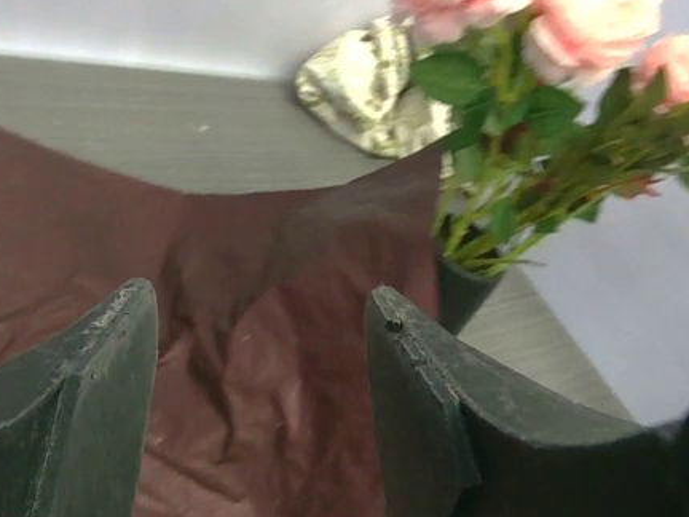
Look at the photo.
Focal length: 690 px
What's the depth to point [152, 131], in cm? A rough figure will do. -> Looks like 75 centimetres.
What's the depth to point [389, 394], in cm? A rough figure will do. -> Looks like 12 centimetres.
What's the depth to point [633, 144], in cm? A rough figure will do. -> Looks like 41 centimetres.
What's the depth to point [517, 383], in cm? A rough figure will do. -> Looks like 9 centimetres.
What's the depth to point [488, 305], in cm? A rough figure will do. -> Looks like 88 centimetres.
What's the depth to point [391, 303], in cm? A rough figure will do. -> Looks like 13 centimetres.
